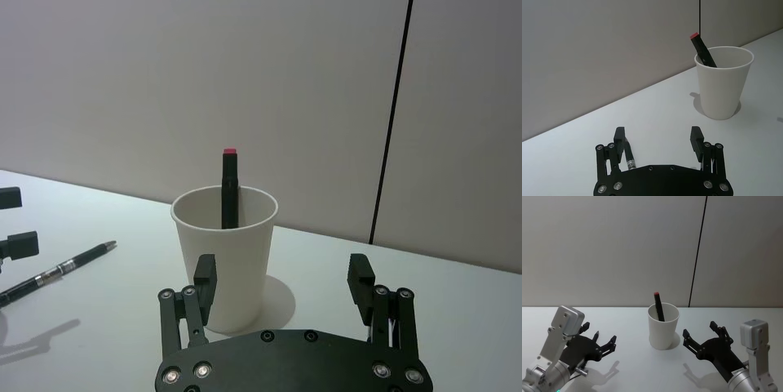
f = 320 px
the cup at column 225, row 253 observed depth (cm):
24
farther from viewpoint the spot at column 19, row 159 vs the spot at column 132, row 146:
spot at column 19, row 159
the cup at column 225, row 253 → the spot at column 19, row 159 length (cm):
62
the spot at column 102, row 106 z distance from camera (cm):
51
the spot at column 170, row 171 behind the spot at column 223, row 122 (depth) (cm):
7
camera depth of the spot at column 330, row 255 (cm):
40
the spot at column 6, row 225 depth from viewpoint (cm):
45
